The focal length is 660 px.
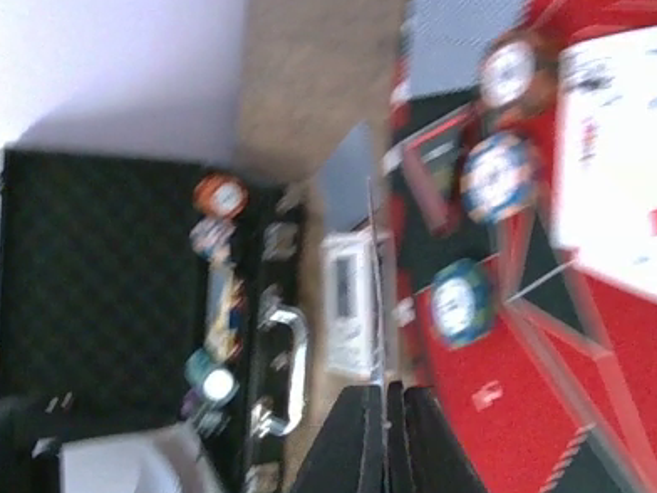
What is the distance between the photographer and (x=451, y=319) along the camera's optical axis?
12.92 inches

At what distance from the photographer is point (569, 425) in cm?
27.4

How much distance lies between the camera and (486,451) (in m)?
0.325

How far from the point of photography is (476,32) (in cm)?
32.4

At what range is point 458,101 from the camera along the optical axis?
0.340 meters

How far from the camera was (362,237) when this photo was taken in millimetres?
411

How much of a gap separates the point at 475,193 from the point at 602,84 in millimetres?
85

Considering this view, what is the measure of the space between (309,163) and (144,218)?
0.266 meters

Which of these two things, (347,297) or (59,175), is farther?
(59,175)

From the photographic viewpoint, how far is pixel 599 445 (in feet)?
0.849

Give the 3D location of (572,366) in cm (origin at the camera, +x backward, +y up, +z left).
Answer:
(-27.1, -5.0, -10.2)

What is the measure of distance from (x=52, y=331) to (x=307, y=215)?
0.359 metres

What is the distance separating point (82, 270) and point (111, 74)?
0.218 meters

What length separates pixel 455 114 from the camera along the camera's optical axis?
1.105 ft

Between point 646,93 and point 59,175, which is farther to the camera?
point 59,175

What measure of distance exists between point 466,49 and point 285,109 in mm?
283

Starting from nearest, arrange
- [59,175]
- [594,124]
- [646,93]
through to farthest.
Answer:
[646,93] < [594,124] < [59,175]

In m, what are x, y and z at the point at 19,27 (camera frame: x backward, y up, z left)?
(-0.685, 0.229, 0.323)

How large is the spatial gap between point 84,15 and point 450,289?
0.569 metres

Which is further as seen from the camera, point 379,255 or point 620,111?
point 379,255

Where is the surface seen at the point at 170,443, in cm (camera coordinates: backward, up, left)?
(-34.9, -10.0, 8.0)

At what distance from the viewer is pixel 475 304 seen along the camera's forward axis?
12.24 inches

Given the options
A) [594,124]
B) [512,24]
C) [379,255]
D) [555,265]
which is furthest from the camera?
[379,255]
